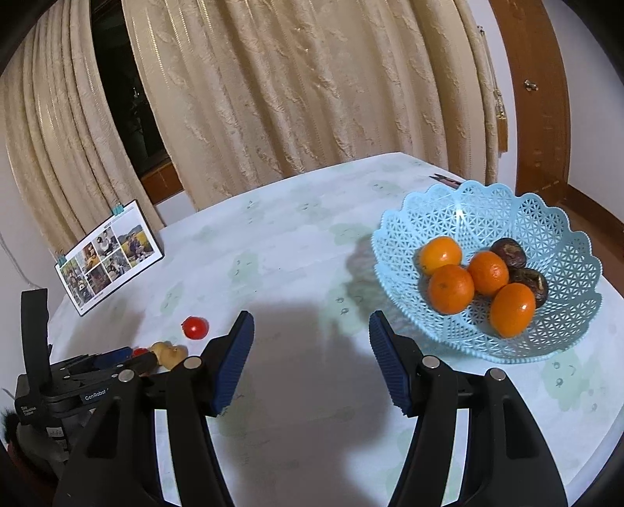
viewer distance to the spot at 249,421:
148 mm
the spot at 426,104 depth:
631 mm
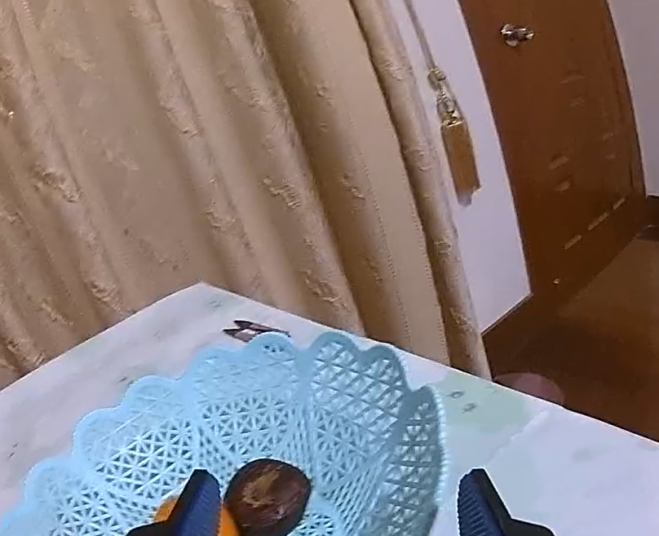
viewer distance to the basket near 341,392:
243 mm
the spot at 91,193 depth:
771 mm
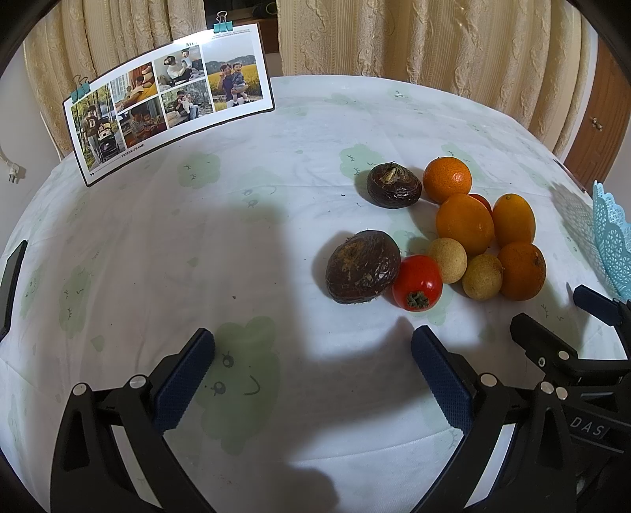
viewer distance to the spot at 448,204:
131 mm
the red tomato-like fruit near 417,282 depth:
107 mm
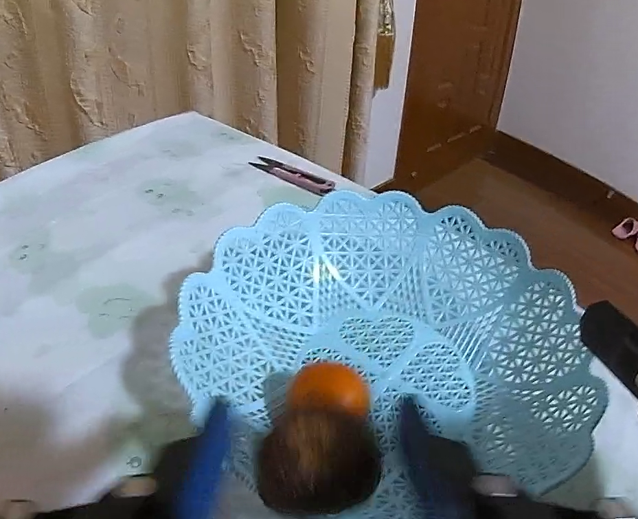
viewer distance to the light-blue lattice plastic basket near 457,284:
265 mm
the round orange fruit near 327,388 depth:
180 mm
